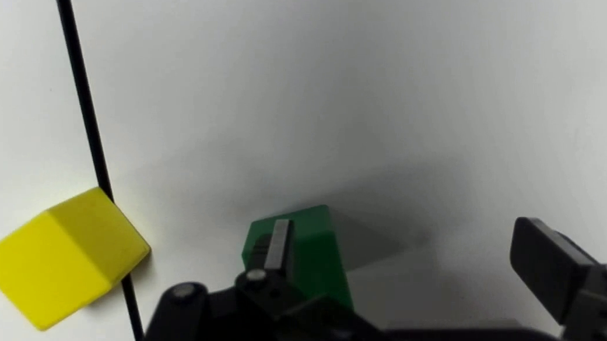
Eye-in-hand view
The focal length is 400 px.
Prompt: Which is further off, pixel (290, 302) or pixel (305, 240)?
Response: Pixel (305, 240)

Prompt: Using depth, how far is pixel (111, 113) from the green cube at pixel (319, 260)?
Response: 5.7 in

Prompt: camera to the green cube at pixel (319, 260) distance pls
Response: 7.9 in

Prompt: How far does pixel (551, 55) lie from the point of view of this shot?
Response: 9.1 in

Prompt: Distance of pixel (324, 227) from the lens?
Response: 8.2 in

